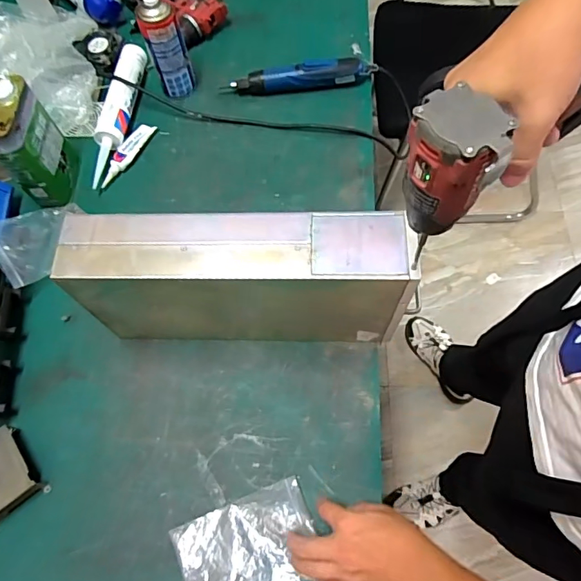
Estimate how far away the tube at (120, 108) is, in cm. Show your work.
Opposite edges: (136, 44), (93, 189)
Actual span ~ 27.5 cm
Apparent span = sqrt((136 - 93)**2 + (189 - 44)**2) = 151 px
Focal length ~ 460 px
Depth = focal length * actual span / apparent span = 460 * 27.5 / 151 = 83.8 cm
